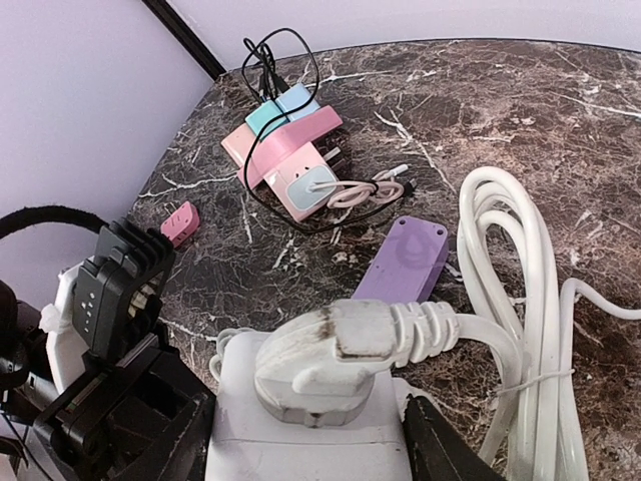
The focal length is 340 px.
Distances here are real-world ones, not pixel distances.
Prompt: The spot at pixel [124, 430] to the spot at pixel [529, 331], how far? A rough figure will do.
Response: 17 cm.

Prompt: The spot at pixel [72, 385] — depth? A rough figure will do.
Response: 12 cm.

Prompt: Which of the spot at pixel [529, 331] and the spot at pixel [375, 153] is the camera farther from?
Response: The spot at pixel [375, 153].

